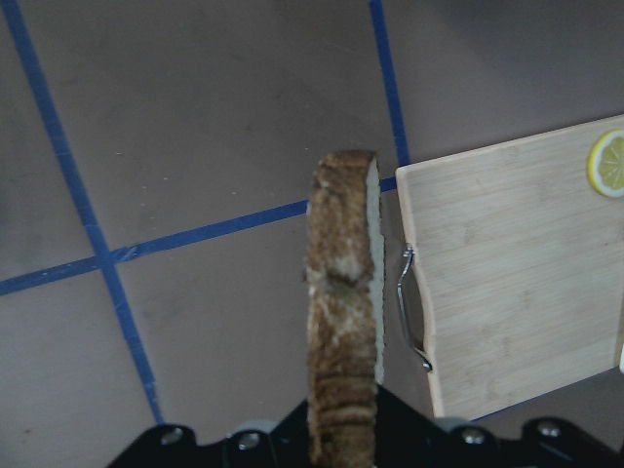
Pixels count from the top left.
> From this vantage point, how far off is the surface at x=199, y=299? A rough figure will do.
roughly 34 centimetres
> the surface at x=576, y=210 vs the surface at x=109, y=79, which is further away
the surface at x=576, y=210
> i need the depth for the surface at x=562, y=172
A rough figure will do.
roughly 38 centimetres
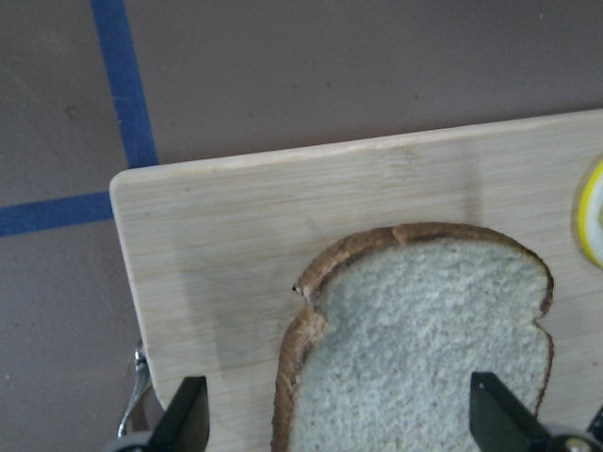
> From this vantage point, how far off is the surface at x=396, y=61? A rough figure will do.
roughly 14 centimetres
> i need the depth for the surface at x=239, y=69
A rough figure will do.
roughly 13 centimetres
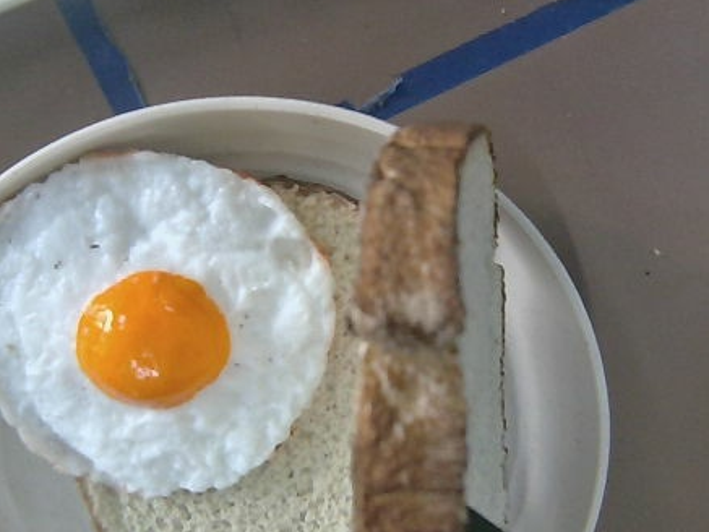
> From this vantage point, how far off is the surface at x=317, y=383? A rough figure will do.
roughly 20 centimetres
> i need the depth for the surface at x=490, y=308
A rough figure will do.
roughly 15 centimetres
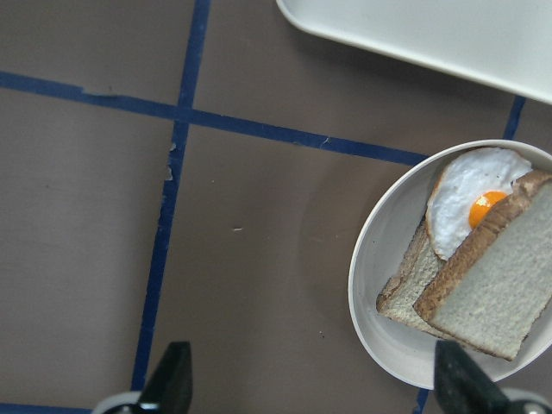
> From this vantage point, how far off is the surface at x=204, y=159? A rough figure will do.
roughly 27 centimetres
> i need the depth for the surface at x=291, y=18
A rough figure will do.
roughly 25 centimetres
